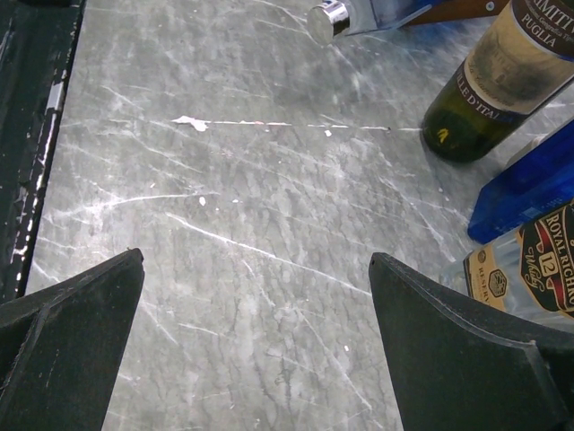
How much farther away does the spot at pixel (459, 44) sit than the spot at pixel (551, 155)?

17.5 centimeters

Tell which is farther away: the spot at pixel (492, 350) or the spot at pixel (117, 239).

the spot at pixel (117, 239)

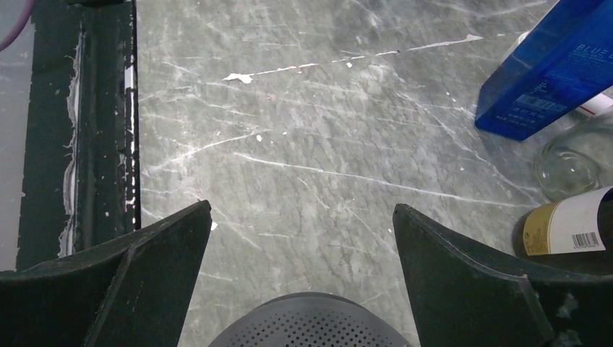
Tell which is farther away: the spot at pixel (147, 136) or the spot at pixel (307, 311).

the spot at pixel (147, 136)

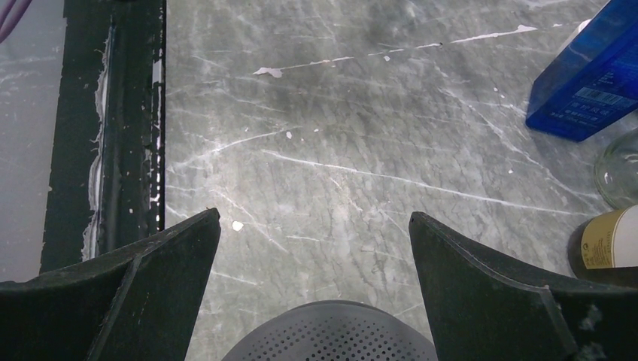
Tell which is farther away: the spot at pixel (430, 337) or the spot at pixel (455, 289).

the spot at pixel (430, 337)

